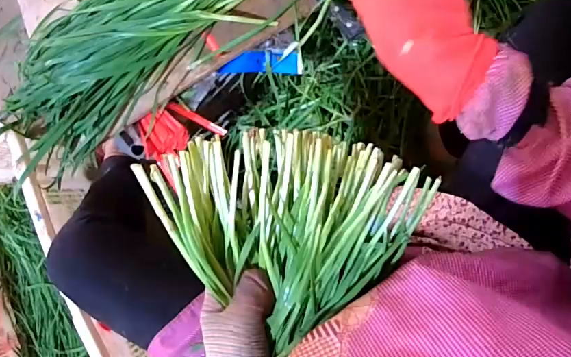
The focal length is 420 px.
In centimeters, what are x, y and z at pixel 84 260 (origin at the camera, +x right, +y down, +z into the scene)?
(-26.0, 11.4, 50.0)

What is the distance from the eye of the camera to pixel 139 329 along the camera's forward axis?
0.48 m

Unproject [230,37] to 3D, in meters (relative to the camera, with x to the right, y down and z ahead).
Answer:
(-0.082, -0.210, 0.600)

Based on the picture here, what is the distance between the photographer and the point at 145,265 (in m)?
0.50

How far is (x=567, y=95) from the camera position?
25.0 centimetres

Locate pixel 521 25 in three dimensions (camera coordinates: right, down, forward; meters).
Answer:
(0.279, -0.168, 0.409)

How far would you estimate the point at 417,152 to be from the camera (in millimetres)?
710

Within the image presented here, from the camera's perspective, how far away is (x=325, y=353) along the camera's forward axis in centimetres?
30.3

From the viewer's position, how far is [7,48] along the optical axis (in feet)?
3.37

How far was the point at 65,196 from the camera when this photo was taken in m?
0.67

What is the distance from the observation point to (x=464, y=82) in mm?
269

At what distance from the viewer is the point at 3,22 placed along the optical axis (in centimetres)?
103.1
